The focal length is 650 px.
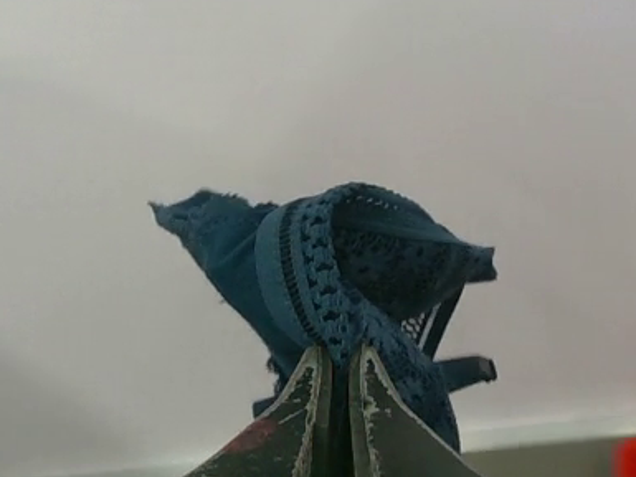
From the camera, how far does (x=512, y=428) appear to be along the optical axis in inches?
28.67

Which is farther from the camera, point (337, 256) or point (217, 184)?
point (217, 184)

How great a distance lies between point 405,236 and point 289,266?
0.133ft

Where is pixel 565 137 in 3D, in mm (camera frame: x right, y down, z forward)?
(206, -84, 529)

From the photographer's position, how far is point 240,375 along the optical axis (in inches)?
29.05

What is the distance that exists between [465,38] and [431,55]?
0.028 meters

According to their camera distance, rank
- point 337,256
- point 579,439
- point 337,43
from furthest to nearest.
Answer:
point 579,439
point 337,43
point 337,256

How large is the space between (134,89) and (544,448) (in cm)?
55.7

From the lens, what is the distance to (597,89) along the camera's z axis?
503 mm

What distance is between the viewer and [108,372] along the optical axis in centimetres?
75.5

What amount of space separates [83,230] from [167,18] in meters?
0.230

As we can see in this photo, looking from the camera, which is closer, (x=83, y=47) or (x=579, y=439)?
(x=83, y=47)

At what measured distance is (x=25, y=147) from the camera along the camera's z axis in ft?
1.920

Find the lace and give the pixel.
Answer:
(344, 266)

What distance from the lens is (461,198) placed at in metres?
0.574

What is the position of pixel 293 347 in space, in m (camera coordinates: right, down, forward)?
(-0.005, 0.025, 0.145)

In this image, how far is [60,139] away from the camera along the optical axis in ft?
1.895

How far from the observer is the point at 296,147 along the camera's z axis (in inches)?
22.04
